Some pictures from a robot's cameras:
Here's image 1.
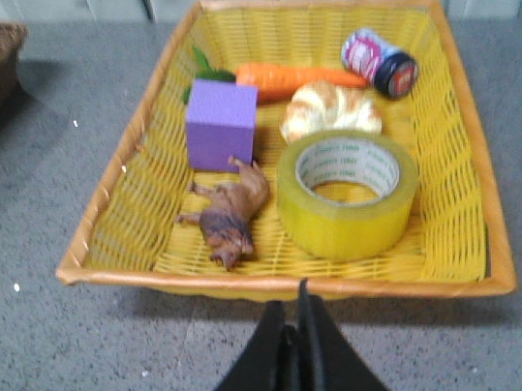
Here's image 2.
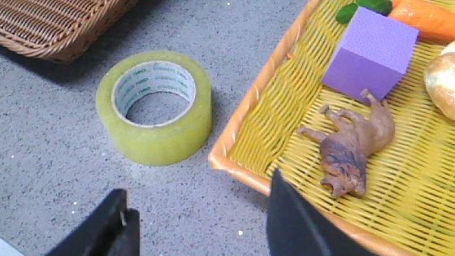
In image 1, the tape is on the right.
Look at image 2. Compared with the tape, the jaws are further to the right in the image.
